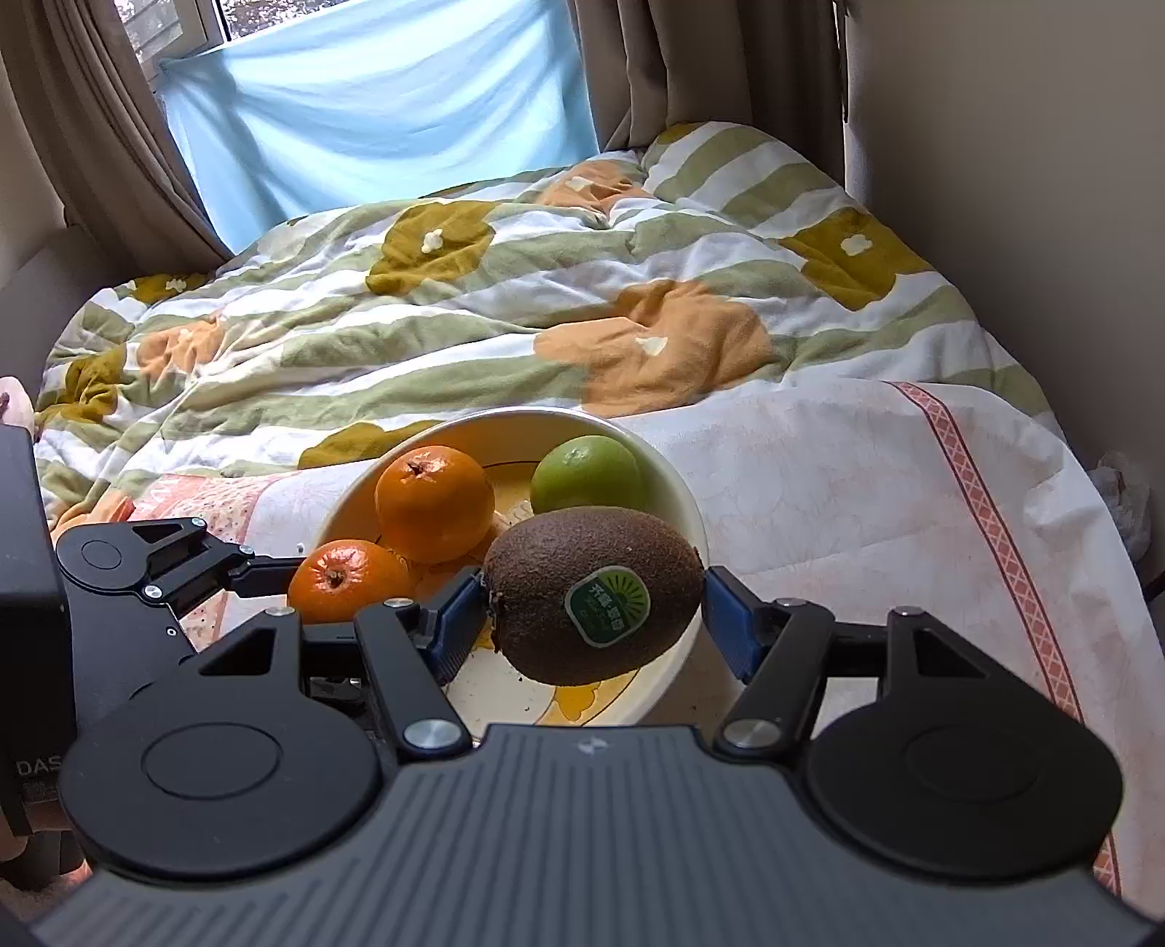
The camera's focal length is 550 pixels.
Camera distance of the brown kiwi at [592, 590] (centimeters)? 11.8
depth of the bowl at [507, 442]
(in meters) 0.305
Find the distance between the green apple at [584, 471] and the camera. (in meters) 0.241
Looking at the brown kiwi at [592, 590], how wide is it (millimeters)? 52
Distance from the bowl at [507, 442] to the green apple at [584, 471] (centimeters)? 7.9
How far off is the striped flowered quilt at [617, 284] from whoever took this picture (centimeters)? 72.6
